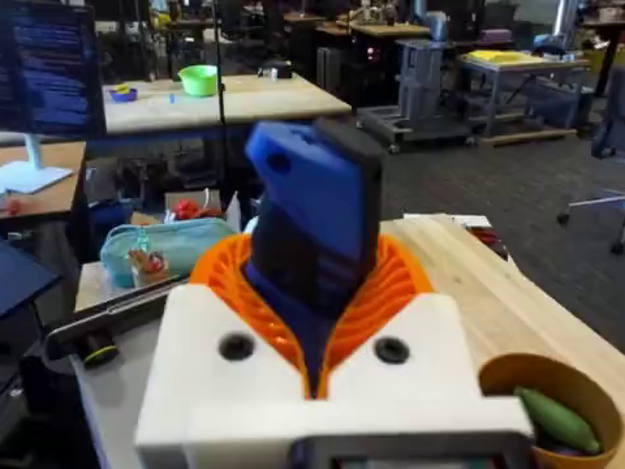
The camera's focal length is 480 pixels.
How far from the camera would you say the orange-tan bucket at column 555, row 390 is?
0.547m
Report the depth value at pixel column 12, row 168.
1.244m
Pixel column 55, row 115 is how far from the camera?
1.068m
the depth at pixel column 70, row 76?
1.026m
